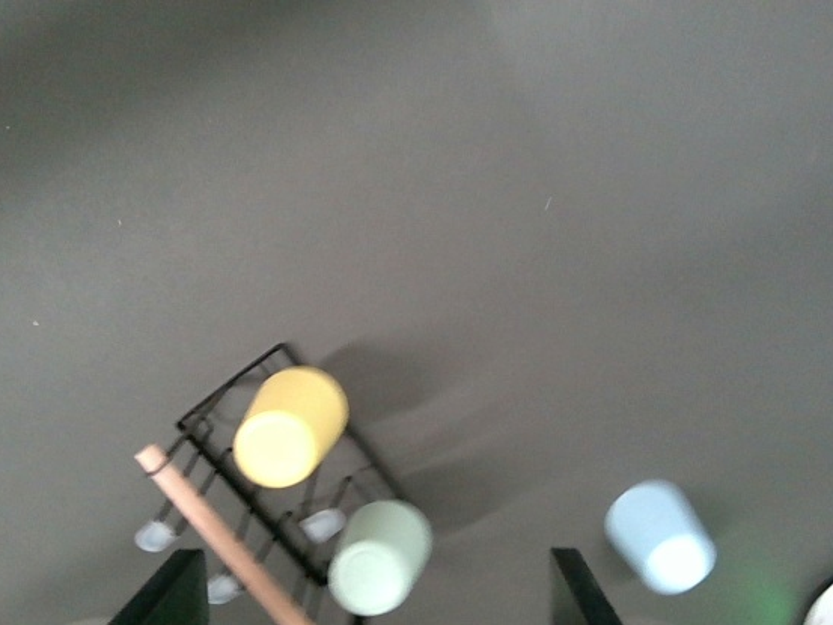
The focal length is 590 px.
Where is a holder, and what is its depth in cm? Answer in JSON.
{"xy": [267, 505], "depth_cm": 58.5}
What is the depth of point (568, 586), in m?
0.129
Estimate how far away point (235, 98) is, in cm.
47.8
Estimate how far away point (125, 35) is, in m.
0.464
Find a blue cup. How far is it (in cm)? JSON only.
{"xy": [659, 536], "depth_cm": 51.2}
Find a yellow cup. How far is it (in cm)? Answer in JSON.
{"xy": [288, 428], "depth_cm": 39.5}
